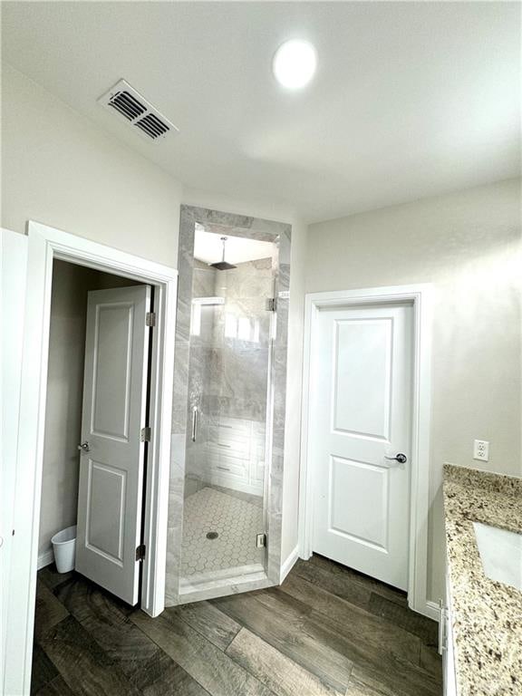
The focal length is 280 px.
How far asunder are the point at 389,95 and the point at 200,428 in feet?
7.19

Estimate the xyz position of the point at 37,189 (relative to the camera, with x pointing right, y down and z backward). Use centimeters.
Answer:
(-94, -67, -119)

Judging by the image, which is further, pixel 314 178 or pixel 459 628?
pixel 314 178

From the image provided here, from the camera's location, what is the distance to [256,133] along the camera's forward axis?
145 centimetres

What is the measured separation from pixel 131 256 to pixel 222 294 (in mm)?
812

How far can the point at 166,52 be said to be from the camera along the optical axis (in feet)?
3.46

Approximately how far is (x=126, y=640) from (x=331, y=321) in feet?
8.08

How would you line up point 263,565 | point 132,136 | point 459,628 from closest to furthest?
point 459,628 → point 132,136 → point 263,565

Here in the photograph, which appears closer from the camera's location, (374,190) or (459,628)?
(459,628)

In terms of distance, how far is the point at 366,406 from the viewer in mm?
2230

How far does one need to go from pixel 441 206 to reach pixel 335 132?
99 cm

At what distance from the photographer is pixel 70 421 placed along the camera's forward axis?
240 centimetres

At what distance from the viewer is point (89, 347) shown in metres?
2.16

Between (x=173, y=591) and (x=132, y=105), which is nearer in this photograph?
(x=132, y=105)

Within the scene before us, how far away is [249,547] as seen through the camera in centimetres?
220

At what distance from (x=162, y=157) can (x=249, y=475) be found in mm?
2311

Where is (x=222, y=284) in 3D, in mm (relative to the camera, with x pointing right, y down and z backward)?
(-306, -508, -2256)

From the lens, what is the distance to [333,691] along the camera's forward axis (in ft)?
4.56

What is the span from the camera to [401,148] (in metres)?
1.51

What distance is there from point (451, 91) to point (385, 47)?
1.25 ft

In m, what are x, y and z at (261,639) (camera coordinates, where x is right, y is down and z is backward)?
(0.00, 1.69, -1.65)

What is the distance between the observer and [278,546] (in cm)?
209

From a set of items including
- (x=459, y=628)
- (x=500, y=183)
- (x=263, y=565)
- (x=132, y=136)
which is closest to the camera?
(x=459, y=628)
